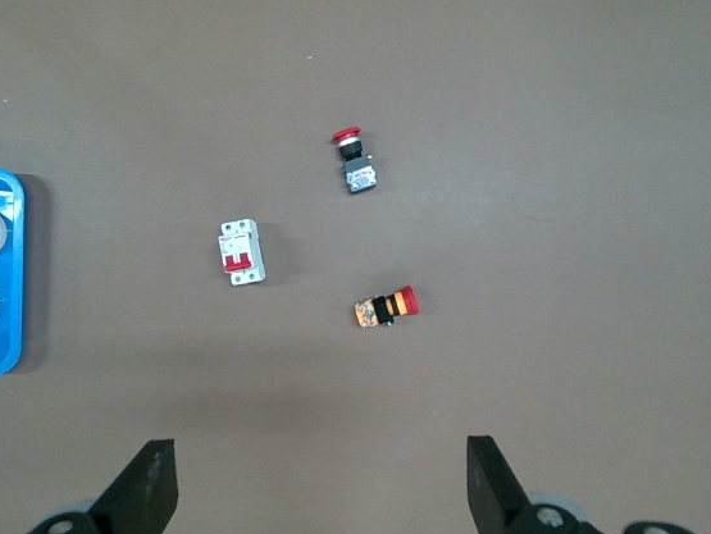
In this image, is the spot at (158, 178) over 27 cm away from the camera?

Yes

In this image, is the spot at (118, 498) over 4.7 cm away from the camera?

Yes

In this image, is the spot at (507, 173) over 27 cm away from the camera?

Yes

In this image, is the spot at (346, 69) over 50 cm away from the camera?

Yes

